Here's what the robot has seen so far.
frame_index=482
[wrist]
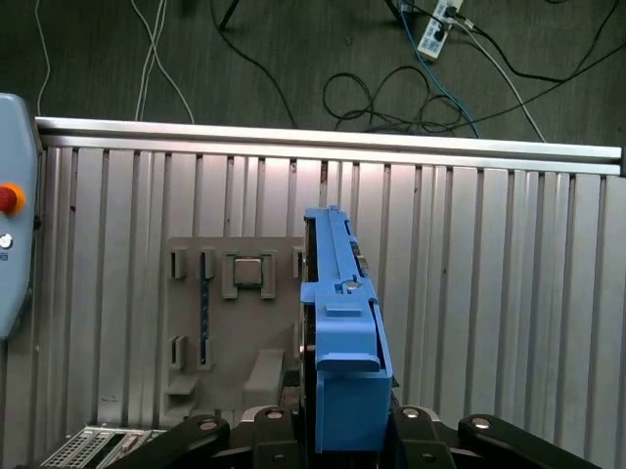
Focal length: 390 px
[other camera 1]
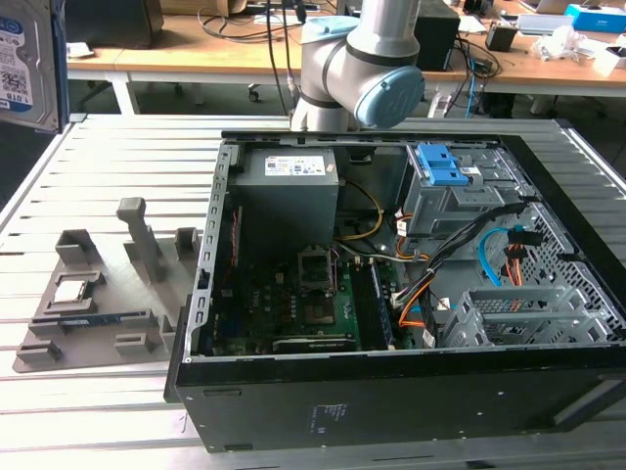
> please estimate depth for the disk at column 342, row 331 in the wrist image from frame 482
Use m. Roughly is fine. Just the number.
0.11
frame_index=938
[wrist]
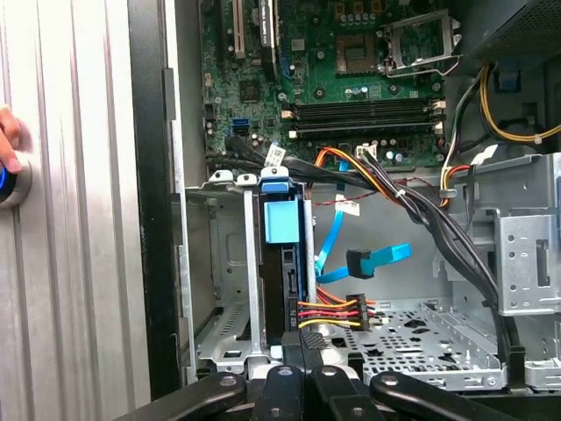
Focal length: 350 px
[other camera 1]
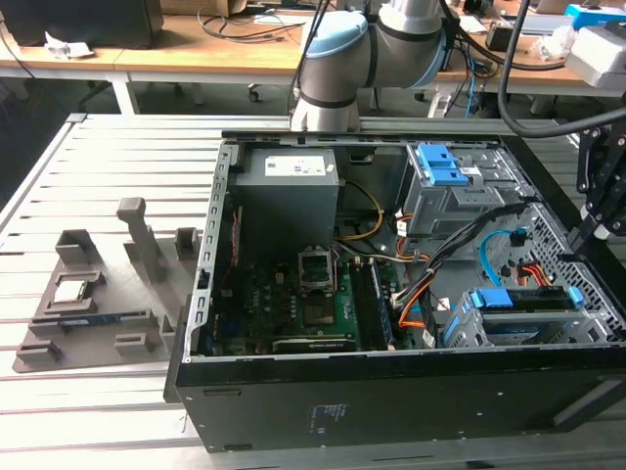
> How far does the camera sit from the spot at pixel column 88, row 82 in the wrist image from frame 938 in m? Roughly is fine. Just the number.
0.39
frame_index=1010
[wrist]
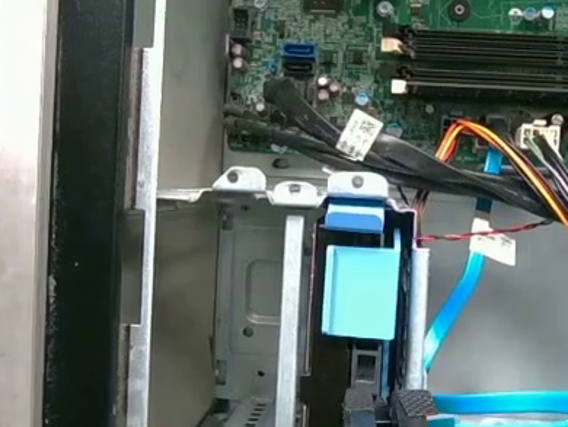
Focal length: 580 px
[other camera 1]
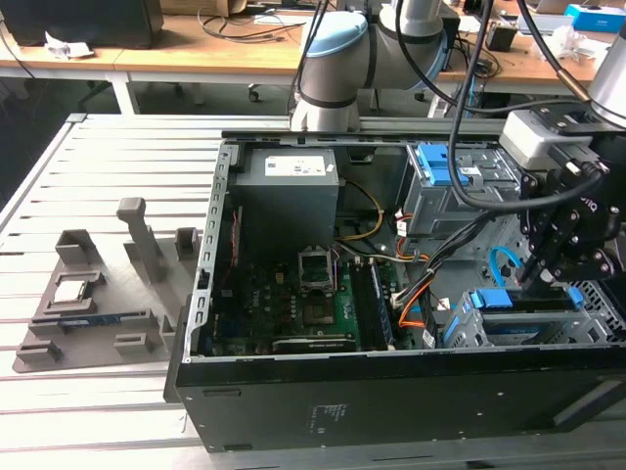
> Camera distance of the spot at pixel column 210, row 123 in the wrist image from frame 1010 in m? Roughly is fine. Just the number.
0.29
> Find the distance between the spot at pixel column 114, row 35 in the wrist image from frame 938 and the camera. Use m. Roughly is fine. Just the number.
0.38
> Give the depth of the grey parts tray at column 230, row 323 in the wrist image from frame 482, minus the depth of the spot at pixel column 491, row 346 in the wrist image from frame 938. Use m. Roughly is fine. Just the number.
0.23
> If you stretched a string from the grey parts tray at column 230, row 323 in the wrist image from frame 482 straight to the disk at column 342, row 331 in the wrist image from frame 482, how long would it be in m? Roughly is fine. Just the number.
0.40
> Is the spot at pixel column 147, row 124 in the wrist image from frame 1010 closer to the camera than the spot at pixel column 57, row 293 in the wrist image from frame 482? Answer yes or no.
Yes
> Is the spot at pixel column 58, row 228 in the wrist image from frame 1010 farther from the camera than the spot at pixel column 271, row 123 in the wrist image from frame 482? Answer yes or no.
No
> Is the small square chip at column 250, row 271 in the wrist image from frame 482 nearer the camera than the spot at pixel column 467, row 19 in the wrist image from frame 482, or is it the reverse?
small square chip at column 250, row 271 in the wrist image from frame 482
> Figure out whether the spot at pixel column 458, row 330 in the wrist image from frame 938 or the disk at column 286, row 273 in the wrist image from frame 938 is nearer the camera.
disk at column 286, row 273 in the wrist image from frame 938
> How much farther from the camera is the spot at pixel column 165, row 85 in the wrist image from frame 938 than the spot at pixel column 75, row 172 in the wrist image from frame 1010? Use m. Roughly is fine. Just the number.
0.05
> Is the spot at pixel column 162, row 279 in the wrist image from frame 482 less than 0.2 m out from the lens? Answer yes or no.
No
